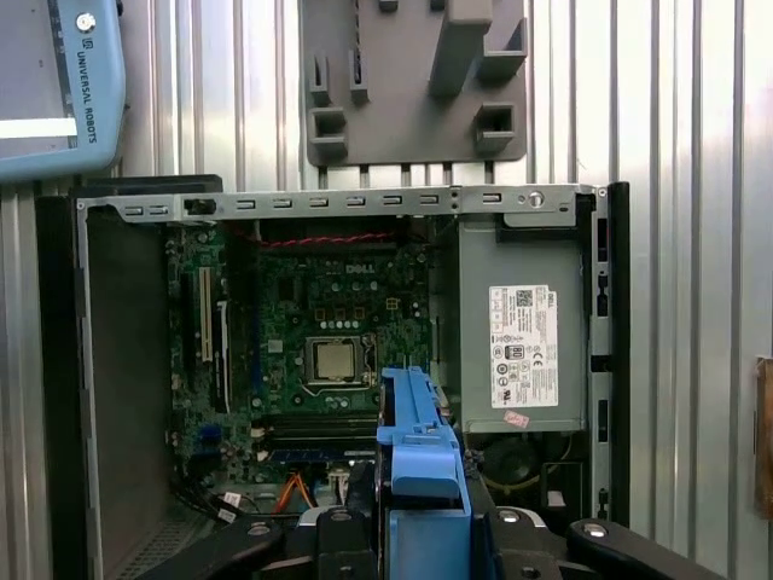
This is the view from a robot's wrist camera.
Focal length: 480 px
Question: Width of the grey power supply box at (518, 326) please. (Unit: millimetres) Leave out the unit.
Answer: 90

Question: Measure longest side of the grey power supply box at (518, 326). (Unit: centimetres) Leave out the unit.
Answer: 13.6

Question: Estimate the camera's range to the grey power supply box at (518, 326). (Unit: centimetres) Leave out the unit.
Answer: 30.2

